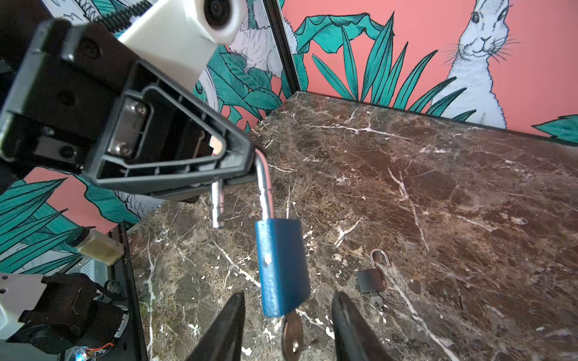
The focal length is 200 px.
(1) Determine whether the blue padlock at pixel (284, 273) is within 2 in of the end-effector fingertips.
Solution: Yes
